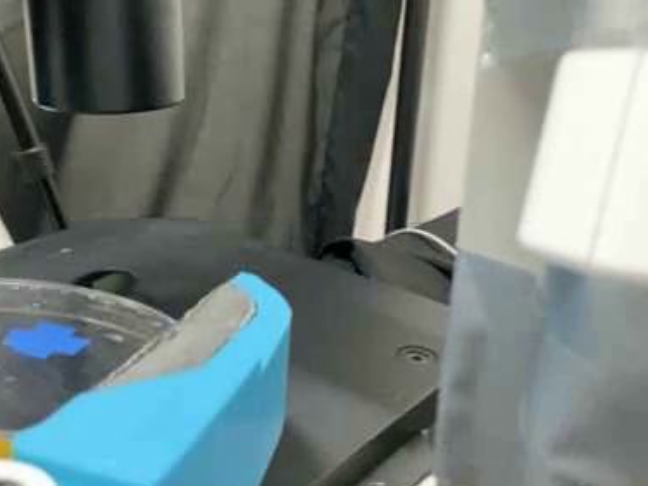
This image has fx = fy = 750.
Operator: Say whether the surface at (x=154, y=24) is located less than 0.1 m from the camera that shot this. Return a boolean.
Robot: false
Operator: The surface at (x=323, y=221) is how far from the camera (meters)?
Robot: 1.065 m
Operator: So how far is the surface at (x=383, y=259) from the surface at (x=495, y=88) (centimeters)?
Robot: 63.3 cm
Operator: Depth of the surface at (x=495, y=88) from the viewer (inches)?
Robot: 4.9 in
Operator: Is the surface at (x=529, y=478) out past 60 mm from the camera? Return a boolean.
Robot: true
